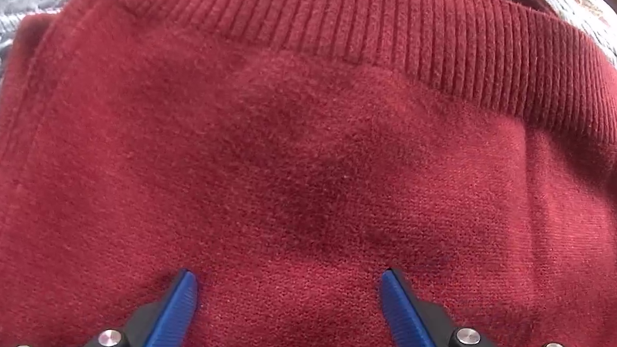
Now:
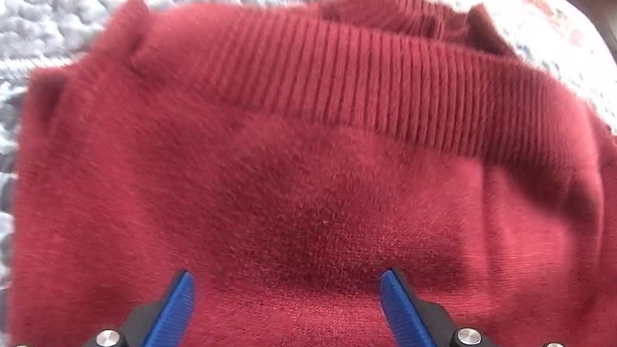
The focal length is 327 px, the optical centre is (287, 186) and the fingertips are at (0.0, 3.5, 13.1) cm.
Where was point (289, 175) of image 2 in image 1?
[302, 119]
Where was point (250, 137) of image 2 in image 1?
[255, 75]
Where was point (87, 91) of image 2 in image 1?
[71, 28]
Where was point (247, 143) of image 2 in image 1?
[251, 81]
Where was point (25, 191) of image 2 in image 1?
out of view
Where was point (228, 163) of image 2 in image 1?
[226, 105]
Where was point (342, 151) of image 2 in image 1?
[366, 93]
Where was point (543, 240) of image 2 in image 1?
[587, 221]
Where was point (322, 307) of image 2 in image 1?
[340, 288]
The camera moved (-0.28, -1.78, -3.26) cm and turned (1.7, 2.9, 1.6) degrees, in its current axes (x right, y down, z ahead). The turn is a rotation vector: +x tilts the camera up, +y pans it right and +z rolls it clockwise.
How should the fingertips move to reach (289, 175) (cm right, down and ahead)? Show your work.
Match in image 1: (302, 119)
Lens distortion: small
Corrected for the turn = (302, 119) rotated by (-1.7, -2.9, -1.6) degrees = (284, 129)
Parallax in y = 129 − 175 = -46 px
Pixels from centre = 129 − 186 = -57 px
Depth = (focal length × move down − pixels from centre × move ahead) ÷ parallax = (327 × (-1.78) − (-57) × (-3.26)) ÷ (-46) = (-582.06 − 185.82) ÷ (-46) = -767.88 ÷ (-46) = 16.7 cm
Right of the camera = (x − centre x) × depth ÷ focal length = (289 − 287) × 16.7 ÷ 327 = 0.1 cm
Down from the camera = (y − centre y) × depth ÷ focal length = (175 − 186) × 16.7 ÷ 327 = -0.6 cm
From the fingertips = (right, down, depth) − fingertips = (0.1, -0.6, 16.7) − (0.0, 3.5, 13.1) = (0.1, -4.1, 3.6) cm
Between the fingers? no
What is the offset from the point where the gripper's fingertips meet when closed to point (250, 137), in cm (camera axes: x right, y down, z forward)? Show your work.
Match in image 1: (255, 75)
Lens distortion: small
Corrected for the turn = (255, 75) rotated by (-1.7, -2.9, -1.6) degrees = (236, 86)
Parallax in y = 86 − 137 = -51 px
Pixels from centre = 86 − 186 = -100 px
Depth = (focal length × move down − pixels from centre × move ahead) ÷ parallax = (327 × (-1.78) − (-100) × (-3.26)) ÷ (-51) = (-582.06 − 326) ÷ (-51) = -908.06 ÷ (-51) = 17.8 cm
Right of the camera = (x − centre x) × depth ÷ focal length = (250 − 287) × 17.8 ÷ 327 = -2.0 cm
Down from the camera = (y − centre y) × depth ÷ focal length = (137 − 186) × 17.8 ÷ 327 = -2.7 cm
From the fingertips = (right, down, depth) − fingertips = (-2.0, -2.7, 17.8) − (0.0, 3.5, 13.1) = (-2.0, -6.2, 4.7) cm
Between the fingers? no
